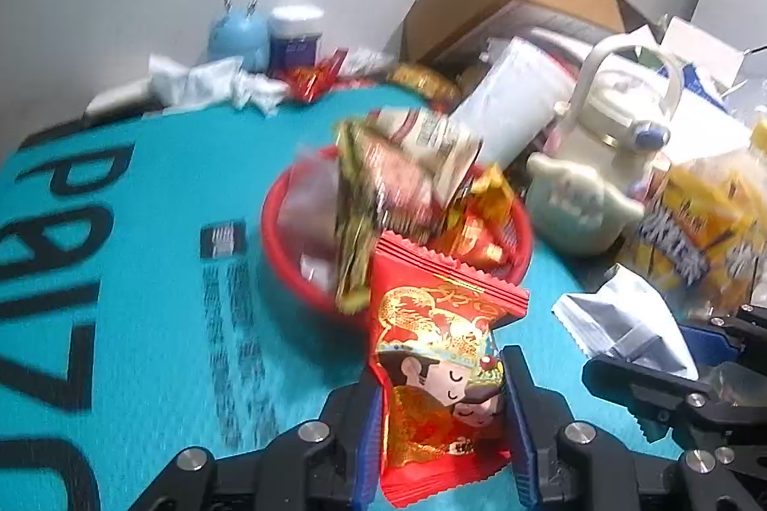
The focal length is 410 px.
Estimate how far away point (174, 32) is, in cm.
39.9
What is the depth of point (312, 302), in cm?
20.4
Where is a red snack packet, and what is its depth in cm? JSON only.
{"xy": [435, 315], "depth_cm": 11.4}
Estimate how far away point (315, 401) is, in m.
0.220
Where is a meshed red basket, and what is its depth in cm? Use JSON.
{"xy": [269, 225], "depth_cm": 23.2}
